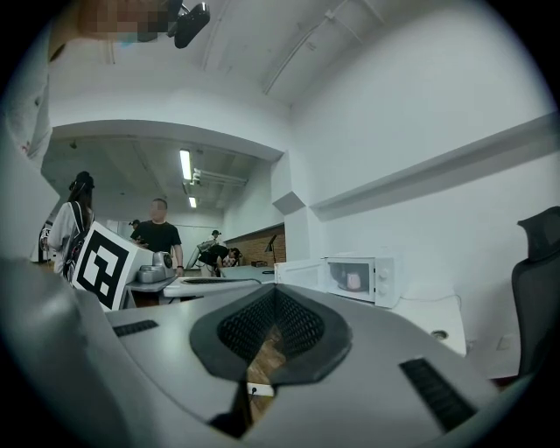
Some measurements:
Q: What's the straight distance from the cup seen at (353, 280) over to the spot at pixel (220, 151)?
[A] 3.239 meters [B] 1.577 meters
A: [A]
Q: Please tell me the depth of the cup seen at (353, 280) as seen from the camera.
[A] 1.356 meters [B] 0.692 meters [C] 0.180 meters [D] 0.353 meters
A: [B]
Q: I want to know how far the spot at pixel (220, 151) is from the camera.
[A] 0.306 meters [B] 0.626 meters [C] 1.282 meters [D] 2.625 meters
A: [D]
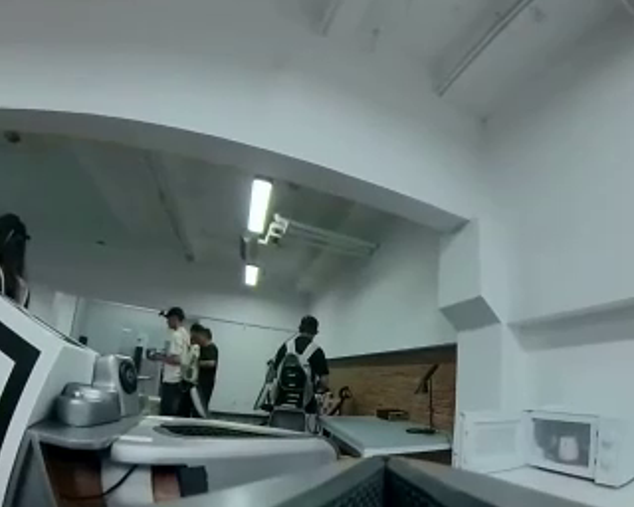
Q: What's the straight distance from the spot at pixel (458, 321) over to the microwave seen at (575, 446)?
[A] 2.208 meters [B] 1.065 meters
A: [B]
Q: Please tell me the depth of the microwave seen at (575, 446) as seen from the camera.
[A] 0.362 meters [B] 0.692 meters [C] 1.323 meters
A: [B]
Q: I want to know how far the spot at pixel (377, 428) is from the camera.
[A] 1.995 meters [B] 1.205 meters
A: [A]
